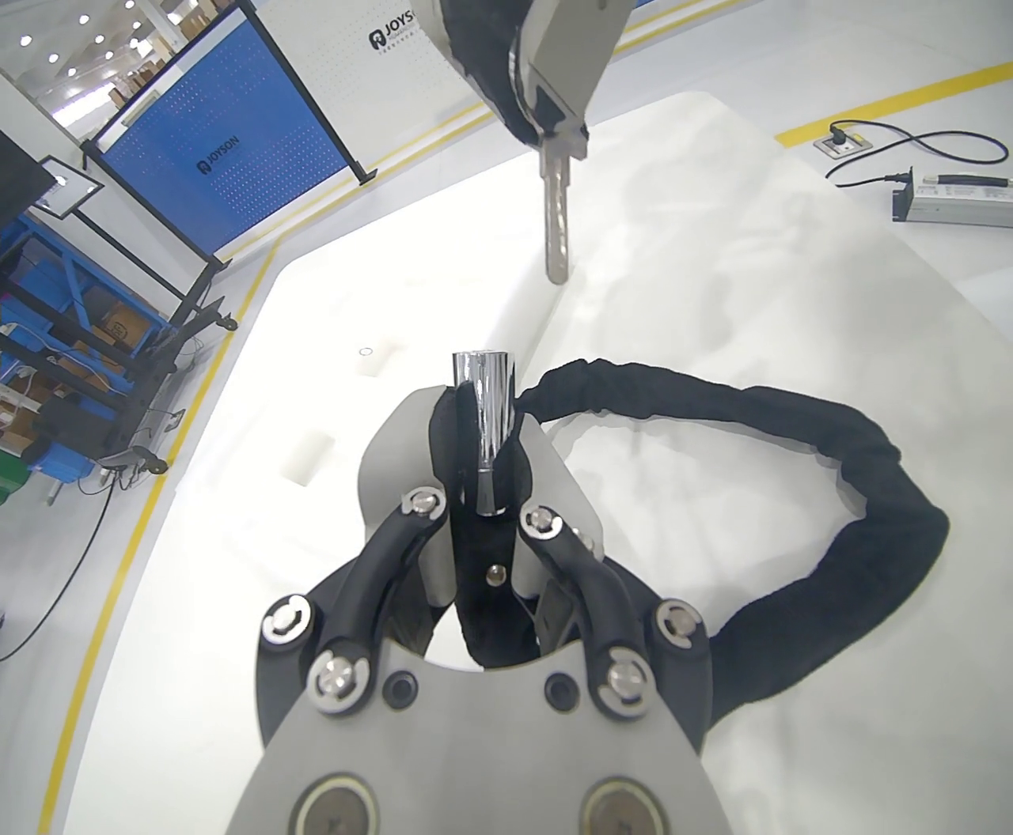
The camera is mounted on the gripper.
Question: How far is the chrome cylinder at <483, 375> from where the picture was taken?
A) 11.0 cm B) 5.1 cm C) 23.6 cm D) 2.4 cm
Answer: A

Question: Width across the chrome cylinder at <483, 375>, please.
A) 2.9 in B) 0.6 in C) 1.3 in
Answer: B

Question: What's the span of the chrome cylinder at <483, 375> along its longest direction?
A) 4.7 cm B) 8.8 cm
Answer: A

